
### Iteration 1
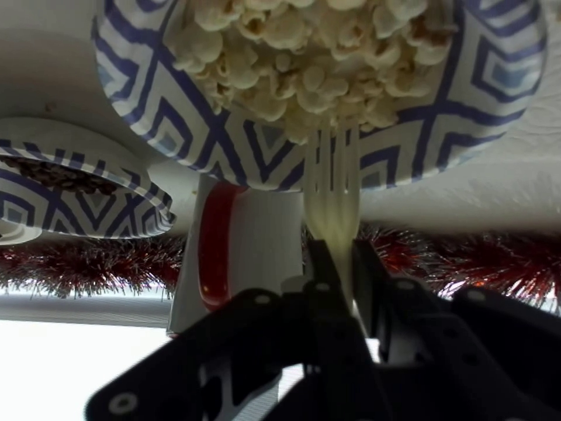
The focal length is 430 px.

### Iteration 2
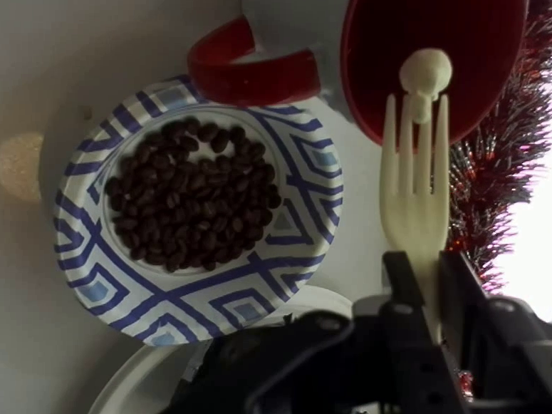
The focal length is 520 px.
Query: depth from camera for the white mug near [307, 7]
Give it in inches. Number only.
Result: 7.6
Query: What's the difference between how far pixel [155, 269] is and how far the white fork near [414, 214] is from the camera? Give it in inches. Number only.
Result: 5.1
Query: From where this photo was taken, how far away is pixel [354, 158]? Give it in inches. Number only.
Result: 13.3
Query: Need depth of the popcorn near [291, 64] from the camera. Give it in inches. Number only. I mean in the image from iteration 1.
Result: 6.7
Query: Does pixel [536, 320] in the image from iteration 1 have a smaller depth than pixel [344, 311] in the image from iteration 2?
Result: yes
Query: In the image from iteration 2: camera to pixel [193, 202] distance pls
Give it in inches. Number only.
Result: 11.3
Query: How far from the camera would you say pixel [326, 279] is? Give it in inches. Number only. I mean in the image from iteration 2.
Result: 14.7
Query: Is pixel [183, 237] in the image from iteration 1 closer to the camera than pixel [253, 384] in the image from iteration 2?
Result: no
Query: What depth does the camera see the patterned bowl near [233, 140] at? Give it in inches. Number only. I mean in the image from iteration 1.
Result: 8.1
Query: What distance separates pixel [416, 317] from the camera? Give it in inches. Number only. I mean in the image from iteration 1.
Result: 4.1
